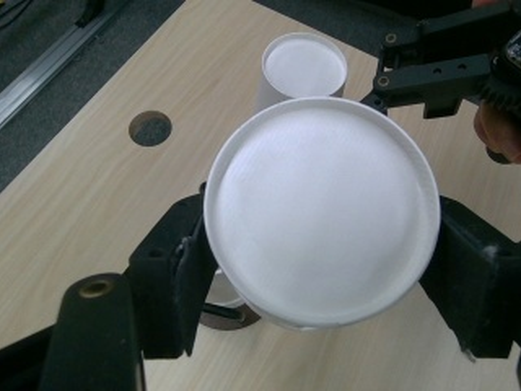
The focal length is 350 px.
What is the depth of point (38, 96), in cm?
116.8
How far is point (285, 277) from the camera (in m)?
0.078
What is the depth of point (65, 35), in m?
1.238
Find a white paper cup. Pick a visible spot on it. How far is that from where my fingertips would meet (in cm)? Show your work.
Where the fingertips would meet: at (310, 219), depth ≈ 11.4 cm
White paper cup: at (321, 207), depth ≈ 8.1 cm
Ahead = object depth - fingertip depth = 8.1 - 11.4 = -3.3 cm
Right of the fingertips ≈ 0.0 cm
Down from the fingertips ≈ -0.5 cm
Distance = sqrt(ahead^2 + right^2 + down^2) = sqrt((-3.3)^2 + 0.0^2 + (-0.5)^2) = 3.3 cm
